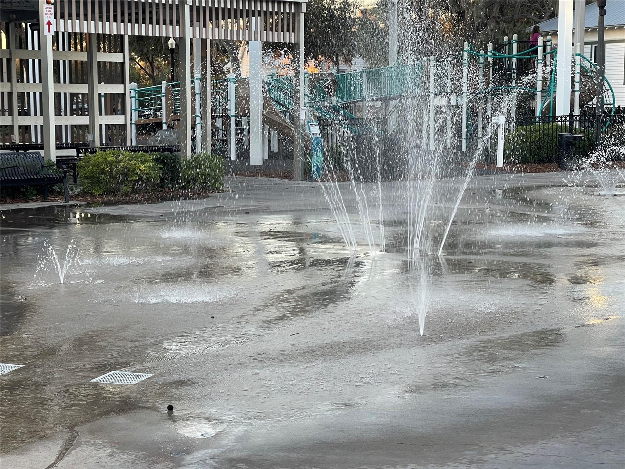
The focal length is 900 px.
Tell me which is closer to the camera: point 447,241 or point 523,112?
point 447,241

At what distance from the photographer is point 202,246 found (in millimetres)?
10867

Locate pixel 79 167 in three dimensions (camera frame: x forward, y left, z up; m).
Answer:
(16.36, 4.21, 1.22)

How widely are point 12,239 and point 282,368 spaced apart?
6655mm

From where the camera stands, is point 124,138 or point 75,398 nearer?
point 75,398

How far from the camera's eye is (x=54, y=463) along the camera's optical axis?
4.27 metres

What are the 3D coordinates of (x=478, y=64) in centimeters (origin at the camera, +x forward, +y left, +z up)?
(3728, -685, 701)

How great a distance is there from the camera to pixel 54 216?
536 inches

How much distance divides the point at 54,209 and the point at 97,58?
797cm

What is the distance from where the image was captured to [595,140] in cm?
2498

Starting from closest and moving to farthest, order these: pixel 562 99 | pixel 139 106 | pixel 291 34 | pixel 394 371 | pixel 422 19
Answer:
pixel 394 371 < pixel 291 34 < pixel 562 99 < pixel 139 106 < pixel 422 19

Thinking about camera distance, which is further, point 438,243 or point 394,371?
point 438,243

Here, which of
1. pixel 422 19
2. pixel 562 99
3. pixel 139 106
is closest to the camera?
pixel 562 99

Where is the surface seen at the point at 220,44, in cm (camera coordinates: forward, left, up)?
(4522, 460, 950)

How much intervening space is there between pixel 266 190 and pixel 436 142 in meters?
11.6

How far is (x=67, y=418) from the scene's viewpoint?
4910 millimetres

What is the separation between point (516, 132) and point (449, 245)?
48.4ft

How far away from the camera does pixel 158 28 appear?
57.1 ft

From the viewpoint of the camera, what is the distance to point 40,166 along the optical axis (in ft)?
51.1

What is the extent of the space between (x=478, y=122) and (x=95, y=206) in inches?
634

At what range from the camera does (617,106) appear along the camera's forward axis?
28109mm

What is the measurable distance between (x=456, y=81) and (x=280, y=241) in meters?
22.0

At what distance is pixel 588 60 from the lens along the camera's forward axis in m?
27.8
